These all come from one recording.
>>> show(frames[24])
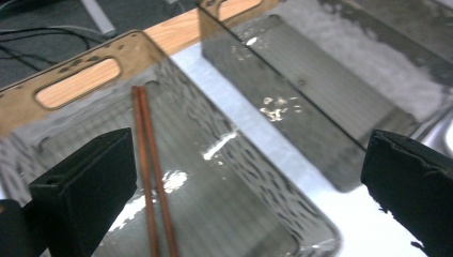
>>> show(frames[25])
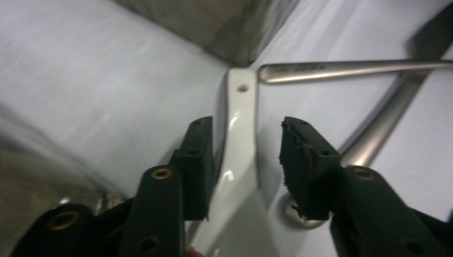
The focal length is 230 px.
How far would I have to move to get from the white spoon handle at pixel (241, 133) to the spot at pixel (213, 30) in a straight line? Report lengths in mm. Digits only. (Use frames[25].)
55
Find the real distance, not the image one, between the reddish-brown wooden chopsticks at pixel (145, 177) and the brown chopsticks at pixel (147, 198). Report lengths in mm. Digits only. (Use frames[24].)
22
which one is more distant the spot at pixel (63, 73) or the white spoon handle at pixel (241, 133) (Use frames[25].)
spot at pixel (63, 73)
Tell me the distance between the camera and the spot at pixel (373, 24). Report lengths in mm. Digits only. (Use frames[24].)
268
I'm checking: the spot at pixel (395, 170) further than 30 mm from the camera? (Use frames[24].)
Yes
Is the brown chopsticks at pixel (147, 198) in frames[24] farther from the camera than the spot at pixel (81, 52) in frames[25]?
Yes
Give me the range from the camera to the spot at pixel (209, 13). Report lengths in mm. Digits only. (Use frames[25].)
110
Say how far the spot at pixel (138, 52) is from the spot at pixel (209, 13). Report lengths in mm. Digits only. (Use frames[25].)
53
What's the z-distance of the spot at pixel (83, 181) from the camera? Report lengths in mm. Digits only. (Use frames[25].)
105
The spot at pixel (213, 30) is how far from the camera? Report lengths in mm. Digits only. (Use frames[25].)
118
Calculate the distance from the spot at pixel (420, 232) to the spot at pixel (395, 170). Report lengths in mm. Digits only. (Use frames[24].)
18
